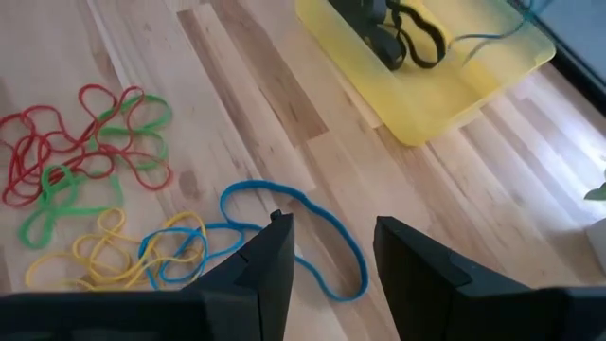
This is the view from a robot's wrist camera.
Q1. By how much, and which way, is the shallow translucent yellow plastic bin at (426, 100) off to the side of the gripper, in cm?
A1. Maybe 12.5 centimeters to the right.

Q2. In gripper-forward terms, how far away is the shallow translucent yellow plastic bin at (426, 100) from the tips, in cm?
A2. 26.7 centimeters.

